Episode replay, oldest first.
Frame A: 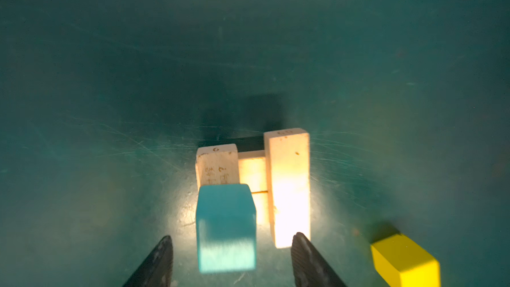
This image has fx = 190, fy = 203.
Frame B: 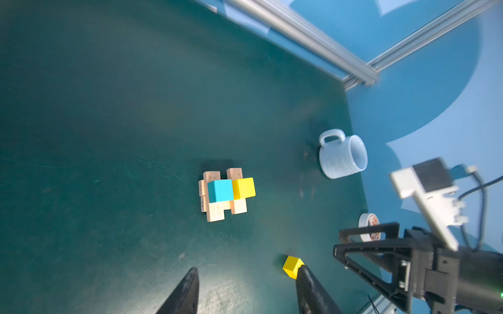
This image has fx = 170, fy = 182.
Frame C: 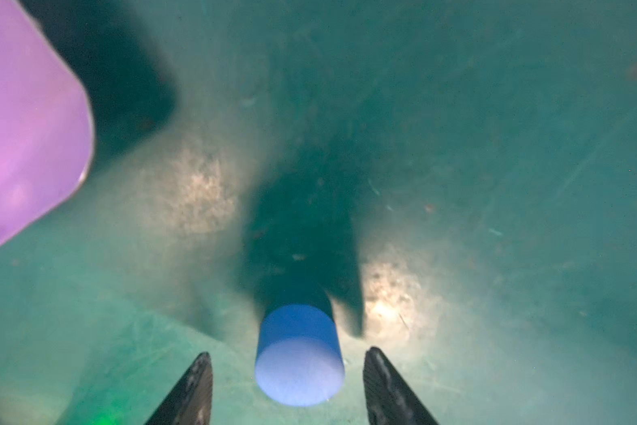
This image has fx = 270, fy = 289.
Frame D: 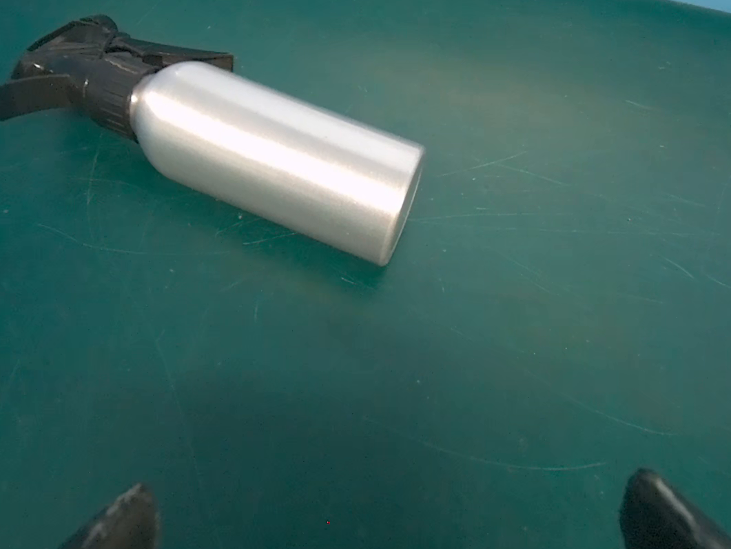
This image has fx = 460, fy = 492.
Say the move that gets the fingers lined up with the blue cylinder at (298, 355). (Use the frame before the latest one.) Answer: 0.005 meters right, 0.011 meters up.
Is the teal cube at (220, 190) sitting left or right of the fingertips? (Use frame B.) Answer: Left.
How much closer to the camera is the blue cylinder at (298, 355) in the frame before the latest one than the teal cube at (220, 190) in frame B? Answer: 0.170 meters.
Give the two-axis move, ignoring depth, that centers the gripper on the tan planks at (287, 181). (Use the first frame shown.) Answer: 0.036 meters right, 0.009 meters up.
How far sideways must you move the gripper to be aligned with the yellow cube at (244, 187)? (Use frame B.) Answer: 0.003 meters left.
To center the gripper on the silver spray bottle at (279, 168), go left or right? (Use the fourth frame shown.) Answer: Left.
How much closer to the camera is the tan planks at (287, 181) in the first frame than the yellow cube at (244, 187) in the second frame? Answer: 0.157 meters.
